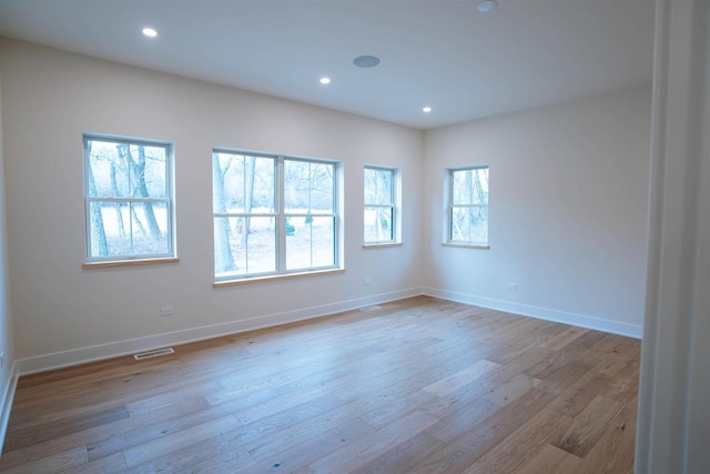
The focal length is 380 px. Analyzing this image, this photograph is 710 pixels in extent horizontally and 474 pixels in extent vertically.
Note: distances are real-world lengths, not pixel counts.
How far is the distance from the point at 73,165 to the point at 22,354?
163cm

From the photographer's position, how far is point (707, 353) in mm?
369

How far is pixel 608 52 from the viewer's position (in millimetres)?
3277

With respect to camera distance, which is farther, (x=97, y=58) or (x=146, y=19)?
(x=97, y=58)

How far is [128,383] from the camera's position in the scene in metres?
3.05

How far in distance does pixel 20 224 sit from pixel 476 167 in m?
5.25

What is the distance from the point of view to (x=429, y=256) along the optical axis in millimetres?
6258

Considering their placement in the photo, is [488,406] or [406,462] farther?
[488,406]

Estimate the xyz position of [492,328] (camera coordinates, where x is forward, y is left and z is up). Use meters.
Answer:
(4.52, -1.62, -1.07)

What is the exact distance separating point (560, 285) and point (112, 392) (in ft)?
15.8

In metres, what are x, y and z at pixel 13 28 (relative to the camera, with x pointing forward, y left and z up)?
(2.88, 2.57, 1.57)

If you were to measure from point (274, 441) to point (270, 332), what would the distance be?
2074 mm

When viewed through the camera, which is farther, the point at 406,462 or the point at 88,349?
the point at 88,349

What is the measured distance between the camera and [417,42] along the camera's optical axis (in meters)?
3.12

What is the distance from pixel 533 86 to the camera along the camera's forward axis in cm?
411

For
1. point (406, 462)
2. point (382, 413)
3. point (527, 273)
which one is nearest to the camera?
point (406, 462)

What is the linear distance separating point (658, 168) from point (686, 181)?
0.03 metres

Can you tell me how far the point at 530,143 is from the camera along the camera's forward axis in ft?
16.3

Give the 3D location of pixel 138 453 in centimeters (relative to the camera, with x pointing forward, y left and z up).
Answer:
(220, 125, -125)

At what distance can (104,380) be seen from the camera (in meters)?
3.11

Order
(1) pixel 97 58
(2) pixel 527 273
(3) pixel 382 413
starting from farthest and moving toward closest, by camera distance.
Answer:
(2) pixel 527 273
(1) pixel 97 58
(3) pixel 382 413

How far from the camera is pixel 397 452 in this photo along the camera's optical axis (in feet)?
7.23

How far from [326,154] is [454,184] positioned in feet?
7.19
